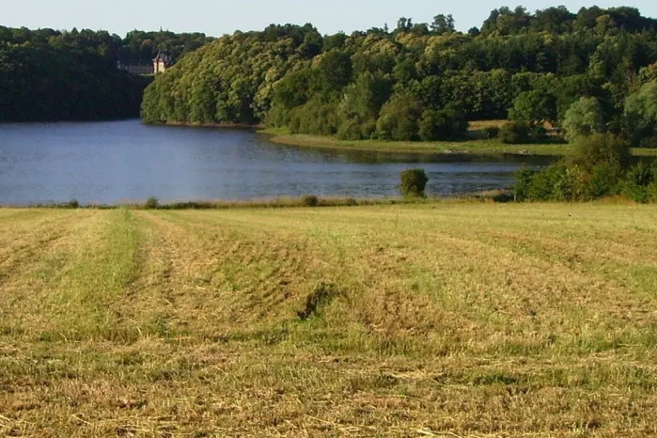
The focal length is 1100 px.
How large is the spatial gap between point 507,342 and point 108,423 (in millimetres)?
4396

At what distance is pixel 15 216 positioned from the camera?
85.4 ft

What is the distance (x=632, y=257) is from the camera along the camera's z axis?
15953 millimetres

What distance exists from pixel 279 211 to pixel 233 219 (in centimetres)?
631

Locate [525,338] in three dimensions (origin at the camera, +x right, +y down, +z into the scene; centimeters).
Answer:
(181, 111, 1064)

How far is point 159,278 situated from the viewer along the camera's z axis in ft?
45.1

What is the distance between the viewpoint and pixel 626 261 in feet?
50.6

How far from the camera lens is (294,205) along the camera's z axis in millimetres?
36923

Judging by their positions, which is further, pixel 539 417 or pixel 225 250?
pixel 225 250

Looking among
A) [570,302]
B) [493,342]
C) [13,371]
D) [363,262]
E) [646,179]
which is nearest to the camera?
[13,371]

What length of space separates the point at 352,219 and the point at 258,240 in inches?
295

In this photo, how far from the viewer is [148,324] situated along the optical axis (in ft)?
35.6

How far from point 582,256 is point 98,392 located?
949 cm

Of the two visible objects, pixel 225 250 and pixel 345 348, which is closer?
pixel 345 348

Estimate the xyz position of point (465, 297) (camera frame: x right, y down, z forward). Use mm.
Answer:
(1500, 862, 12586)

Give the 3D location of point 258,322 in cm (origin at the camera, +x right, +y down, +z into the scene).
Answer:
(-71, 104, 1114)

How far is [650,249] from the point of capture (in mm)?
16921

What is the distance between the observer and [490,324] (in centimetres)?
1121

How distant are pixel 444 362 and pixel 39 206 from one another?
29.2m

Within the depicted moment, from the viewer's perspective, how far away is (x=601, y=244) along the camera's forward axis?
17.6 meters

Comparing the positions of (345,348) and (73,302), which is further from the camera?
(73,302)

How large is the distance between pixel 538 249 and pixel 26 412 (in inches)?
422

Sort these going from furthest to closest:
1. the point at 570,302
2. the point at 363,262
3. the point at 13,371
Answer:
the point at 363,262 → the point at 570,302 → the point at 13,371
